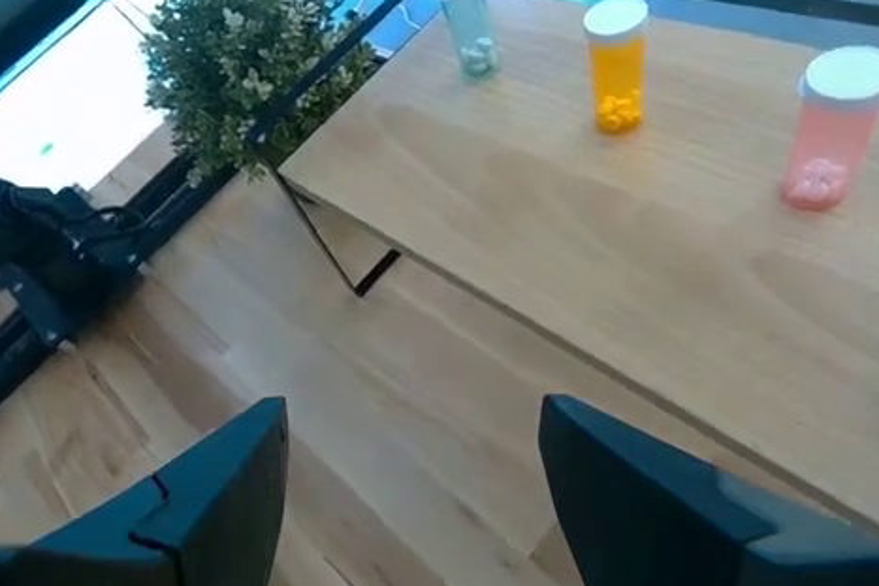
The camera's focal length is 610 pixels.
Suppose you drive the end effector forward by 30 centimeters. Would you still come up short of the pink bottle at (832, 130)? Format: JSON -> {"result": false}
